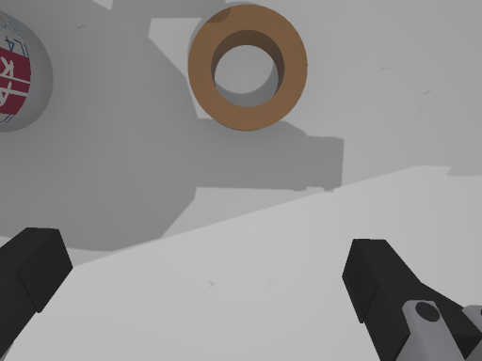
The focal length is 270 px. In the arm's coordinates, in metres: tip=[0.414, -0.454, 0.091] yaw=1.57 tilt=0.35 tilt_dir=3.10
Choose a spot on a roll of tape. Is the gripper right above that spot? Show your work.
Roll of tape: pixel (259, 35)
Where the gripper would land: (219, 208)
Offset right in the picture: about 0.017 m
Offset up in the picture: about 0.082 m
Picture right, in the arm's axes = (cos(yaw), sin(yaw)) = (cos(1.57), sin(1.57)) = (0.001, 1.000)
Picture up, in the arm's axes = (-sin(yaw), cos(yaw)) = (-1.000, 0.001)
Move = offset right * picture right + offset up * picture up = 0.017 * (0.001, 1.000) + 0.082 * (-1.000, 0.001) = (-0.082, 0.017) m
New position = tip + move = (0.414, -0.454) + (-0.082, 0.017) = (0.332, -0.437) m
Distance to move = sqrt((-0.082)^2 + 0.017^2) = 0.084 m
Lined up (within 0.02 m)? 0.084 >= 0.02, so no
